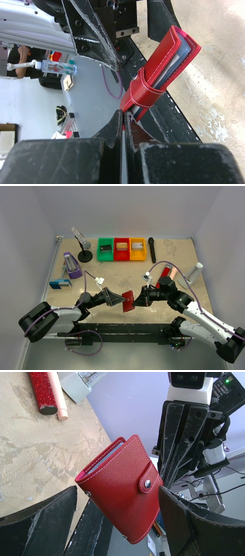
Q: the wallet near (168, 61) vs the point at (236, 157), which is further away
A: point at (236, 157)
Q: Which one is deeper in the image, the point at (178, 11) or the point at (118, 107)?
A: point at (118, 107)
Q: Would you say the point at (81, 78) sits under 200cm away from the camera? True or false?
A: true
Q: Depth reading at the point at (55, 89)? (in cm) Just the number.
A: 286.7
